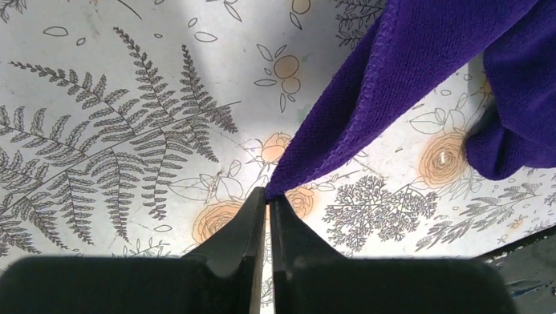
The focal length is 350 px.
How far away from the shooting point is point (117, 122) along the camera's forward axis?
159 mm

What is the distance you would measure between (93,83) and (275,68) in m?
0.083

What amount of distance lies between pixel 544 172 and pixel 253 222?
0.259 m

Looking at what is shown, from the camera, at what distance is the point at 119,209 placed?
17.9 centimetres

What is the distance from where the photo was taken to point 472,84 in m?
0.205

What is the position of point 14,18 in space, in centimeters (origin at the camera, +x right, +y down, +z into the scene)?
(-10.3, -5.4, 13.1)

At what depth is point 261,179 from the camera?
19.5 centimetres

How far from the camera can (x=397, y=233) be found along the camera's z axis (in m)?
0.246

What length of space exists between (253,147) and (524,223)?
24.2 centimetres

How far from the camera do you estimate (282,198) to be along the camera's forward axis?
12.7 cm

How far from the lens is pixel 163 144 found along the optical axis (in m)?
0.170

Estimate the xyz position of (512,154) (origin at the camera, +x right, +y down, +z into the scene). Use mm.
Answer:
(142, -2, 210)

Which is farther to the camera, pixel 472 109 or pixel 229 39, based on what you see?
pixel 472 109

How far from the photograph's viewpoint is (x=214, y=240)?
3.50 inches

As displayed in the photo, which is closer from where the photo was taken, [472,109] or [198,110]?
[198,110]

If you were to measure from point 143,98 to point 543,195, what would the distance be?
300 mm

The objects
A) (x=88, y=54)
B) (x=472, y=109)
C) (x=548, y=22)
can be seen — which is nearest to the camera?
(x=88, y=54)

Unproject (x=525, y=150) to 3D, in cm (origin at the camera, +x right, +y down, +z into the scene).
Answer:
(14.9, -0.4, 20.7)

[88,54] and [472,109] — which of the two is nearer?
[88,54]

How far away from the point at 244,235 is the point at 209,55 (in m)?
0.096

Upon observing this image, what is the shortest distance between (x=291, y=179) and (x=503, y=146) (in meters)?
0.157

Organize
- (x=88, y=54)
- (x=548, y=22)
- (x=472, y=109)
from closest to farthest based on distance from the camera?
(x=88, y=54) < (x=548, y=22) < (x=472, y=109)

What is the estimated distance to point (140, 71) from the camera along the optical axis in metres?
0.152
